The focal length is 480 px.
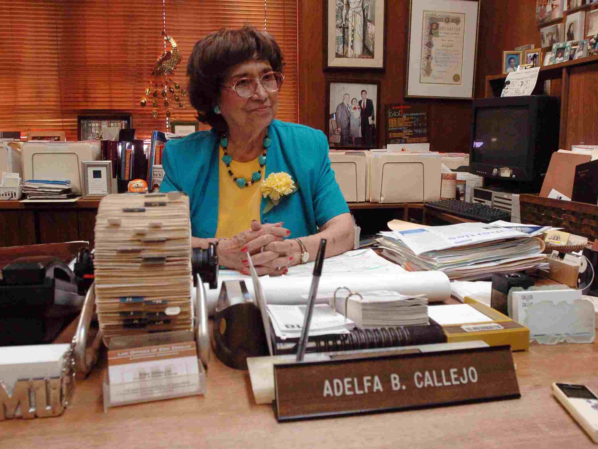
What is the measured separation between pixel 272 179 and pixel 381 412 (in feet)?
3.49

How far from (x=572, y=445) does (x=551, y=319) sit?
0.97ft

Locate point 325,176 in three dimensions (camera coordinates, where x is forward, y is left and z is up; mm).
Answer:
(1676, -92, 168)

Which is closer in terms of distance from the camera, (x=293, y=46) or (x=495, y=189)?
(x=495, y=189)

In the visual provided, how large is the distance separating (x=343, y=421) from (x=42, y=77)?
3.94 m

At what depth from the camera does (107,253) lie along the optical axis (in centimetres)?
63

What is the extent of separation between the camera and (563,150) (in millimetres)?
2162

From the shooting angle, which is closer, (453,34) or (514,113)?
(514,113)

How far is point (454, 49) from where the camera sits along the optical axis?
3.86 meters

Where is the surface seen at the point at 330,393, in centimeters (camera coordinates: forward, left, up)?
(59, -4, -20)

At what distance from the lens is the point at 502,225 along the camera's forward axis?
1.24 metres

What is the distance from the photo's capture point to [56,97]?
371 centimetres

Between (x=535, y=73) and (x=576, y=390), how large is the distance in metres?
2.26

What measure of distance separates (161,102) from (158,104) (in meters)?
0.03

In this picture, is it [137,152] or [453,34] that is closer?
[137,152]

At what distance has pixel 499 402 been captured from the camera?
0.62m

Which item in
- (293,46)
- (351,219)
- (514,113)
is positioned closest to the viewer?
(351,219)

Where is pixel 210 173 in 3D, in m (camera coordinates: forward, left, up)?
(1.62, 0.30, 0.17)

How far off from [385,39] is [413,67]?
312mm

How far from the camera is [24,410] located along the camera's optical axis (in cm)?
57

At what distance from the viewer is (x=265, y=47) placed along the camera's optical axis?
1577 mm

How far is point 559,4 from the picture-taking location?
296 cm

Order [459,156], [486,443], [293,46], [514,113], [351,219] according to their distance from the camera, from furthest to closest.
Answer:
[293,46]
[459,156]
[514,113]
[351,219]
[486,443]
